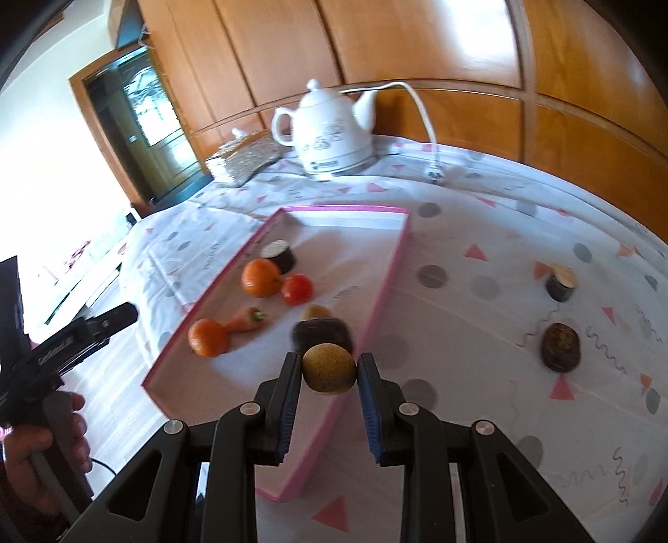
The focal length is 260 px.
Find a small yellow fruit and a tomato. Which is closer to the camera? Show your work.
Small yellow fruit: at (316, 311), depth ≈ 21.5 cm
Tomato: at (297, 289), depth ≈ 24.1 cm
Compare the depths: 21.5 < 24.1
Closer: small yellow fruit
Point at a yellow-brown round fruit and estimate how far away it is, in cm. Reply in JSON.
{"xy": [329, 369], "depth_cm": 11.0}
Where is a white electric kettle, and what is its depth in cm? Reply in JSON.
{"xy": [330, 134], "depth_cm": 38.6}
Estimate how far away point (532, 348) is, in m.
0.164
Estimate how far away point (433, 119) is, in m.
0.371
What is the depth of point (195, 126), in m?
1.035
